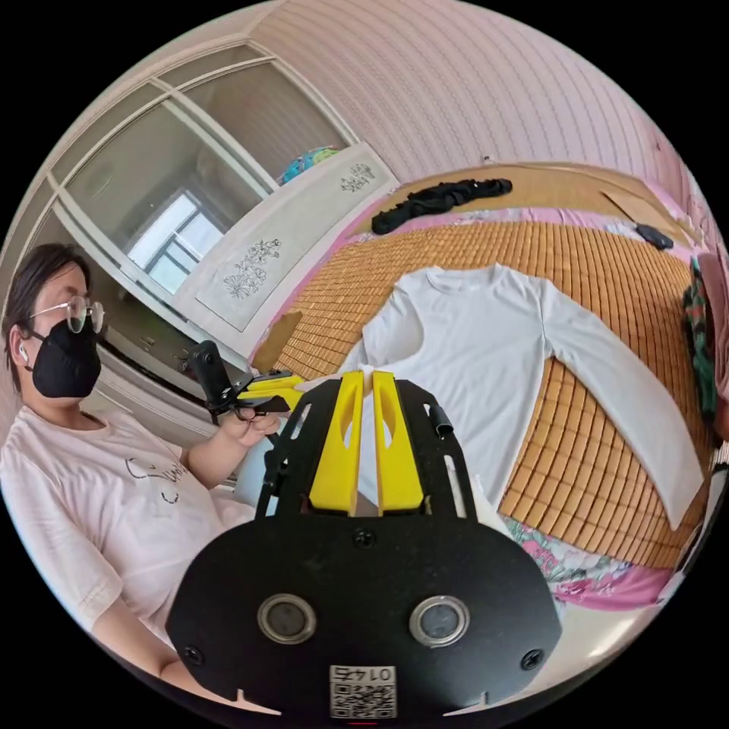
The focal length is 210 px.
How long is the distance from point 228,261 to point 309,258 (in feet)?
1.82

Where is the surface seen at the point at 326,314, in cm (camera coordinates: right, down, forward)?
(-18.1, -25.5, 92.3)

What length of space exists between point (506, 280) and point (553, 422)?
1.307ft

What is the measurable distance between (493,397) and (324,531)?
42.2cm

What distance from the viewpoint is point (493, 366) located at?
0.41 m

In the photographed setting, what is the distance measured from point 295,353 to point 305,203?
1.19 m

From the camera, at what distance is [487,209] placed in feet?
2.34

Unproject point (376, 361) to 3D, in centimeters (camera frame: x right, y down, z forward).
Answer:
(2.6, -2.6, 58.5)

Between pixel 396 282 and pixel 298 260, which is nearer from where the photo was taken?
pixel 396 282

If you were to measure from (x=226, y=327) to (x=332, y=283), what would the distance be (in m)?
0.72

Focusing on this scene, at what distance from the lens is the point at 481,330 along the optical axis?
0.47m

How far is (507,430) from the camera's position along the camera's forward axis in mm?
330

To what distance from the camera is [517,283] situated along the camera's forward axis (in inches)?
18.01

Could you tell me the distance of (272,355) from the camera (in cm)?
97.7

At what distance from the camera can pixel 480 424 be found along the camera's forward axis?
1.201 ft

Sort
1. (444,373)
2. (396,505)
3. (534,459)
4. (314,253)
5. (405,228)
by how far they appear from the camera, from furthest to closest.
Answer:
(314,253), (405,228), (444,373), (534,459), (396,505)

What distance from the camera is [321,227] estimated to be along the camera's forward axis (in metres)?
1.34

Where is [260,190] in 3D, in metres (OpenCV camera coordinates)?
(-0.773, -1.304, 1.097)

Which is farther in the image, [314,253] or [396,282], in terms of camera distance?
[314,253]

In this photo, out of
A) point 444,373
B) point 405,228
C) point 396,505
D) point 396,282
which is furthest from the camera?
point 405,228

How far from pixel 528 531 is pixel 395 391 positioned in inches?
14.65

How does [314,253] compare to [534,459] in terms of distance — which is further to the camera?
[314,253]

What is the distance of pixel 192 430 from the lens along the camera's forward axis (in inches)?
80.82
